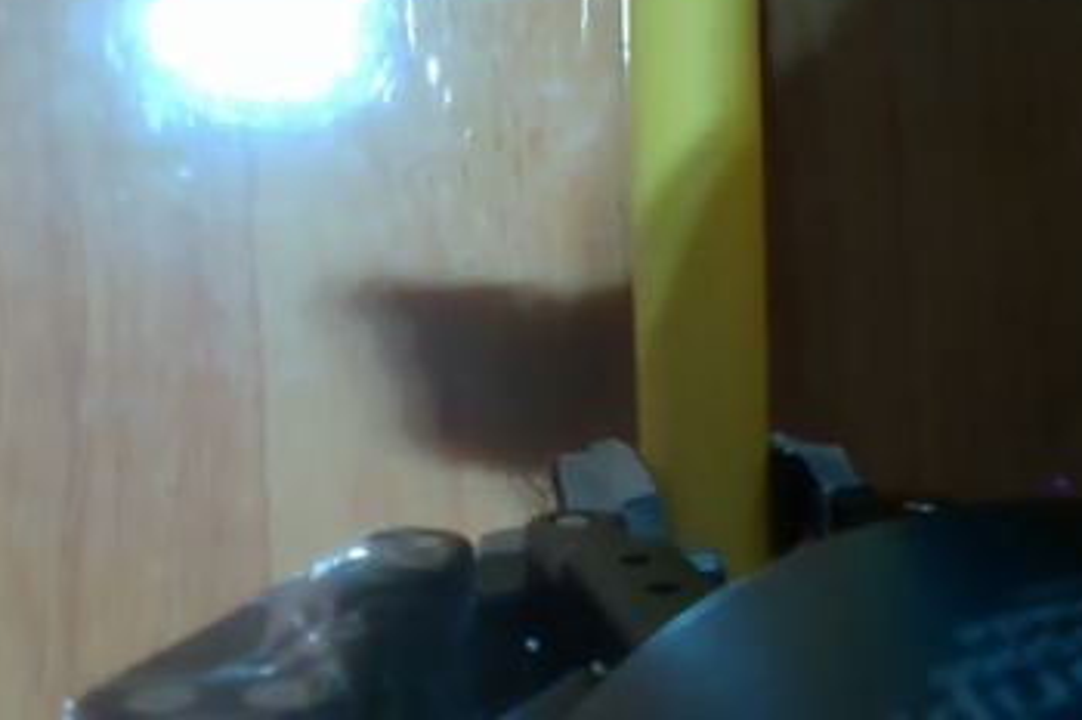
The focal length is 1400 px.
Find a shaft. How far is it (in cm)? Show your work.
Location: (697, 227)
Edge pixels: (631, 243), (763, 241)
Size in the image = √((763 - 631)² + (243 - 241)²) = 132 px
Actual size ≈ 1.7 cm
Depth = focal length · actual size / size in the image = 1400 · 1.7 / 132 = 18.0 cm
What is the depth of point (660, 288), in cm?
18.4
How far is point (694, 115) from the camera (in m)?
0.18
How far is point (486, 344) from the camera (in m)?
0.25
